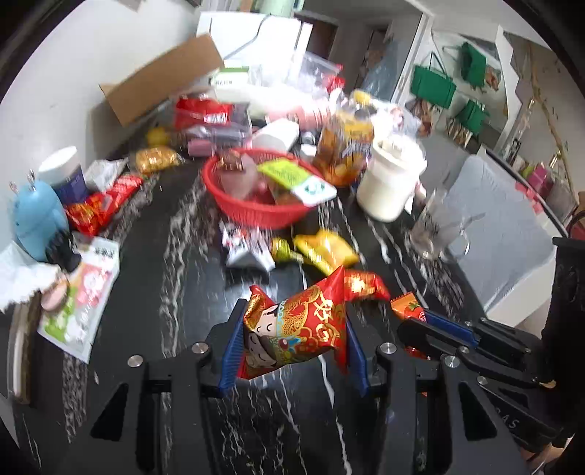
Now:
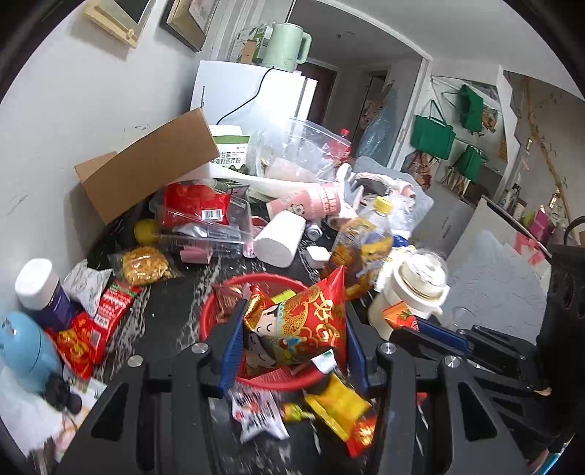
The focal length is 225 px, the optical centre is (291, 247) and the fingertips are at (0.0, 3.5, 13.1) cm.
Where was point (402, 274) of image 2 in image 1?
[381, 147]
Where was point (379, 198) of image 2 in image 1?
[359, 94]
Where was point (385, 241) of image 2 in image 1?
[366, 126]
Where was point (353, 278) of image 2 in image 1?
[339, 159]
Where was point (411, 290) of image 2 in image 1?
[388, 155]
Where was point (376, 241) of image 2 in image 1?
[356, 124]
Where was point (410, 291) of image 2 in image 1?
[387, 155]
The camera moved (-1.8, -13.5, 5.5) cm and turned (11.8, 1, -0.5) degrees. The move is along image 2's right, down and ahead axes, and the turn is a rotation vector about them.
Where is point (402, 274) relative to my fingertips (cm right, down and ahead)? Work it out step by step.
In image 1: (381, 147)
Lens distortion: too large to triangulate
Depth by eye ~ 31.2 cm
Right of the camera ~ 17.0 cm
Down from the camera ~ 4.2 cm
From the fingertips = (right, down, depth) - fingertips = (17.0, 4.2, 31.2) - (0.0, 3.5, 13.1) = (17.0, 0.7, 18.1) cm
Would closing now pinch that exact spot? no
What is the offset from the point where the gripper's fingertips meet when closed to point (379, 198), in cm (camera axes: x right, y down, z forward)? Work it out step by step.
In image 1: (359, 94)
Lens distortion: too large to triangulate
Depth by eye ~ 33.1 cm
Right of the camera ~ 14.0 cm
Down from the camera ~ -7.7 cm
From the fingertips = (right, down, depth) - fingertips = (14.0, -7.7, 33.1) - (0.0, 3.5, 13.1) = (14.0, -11.2, 20.0) cm
Would closing now pinch that exact spot? no
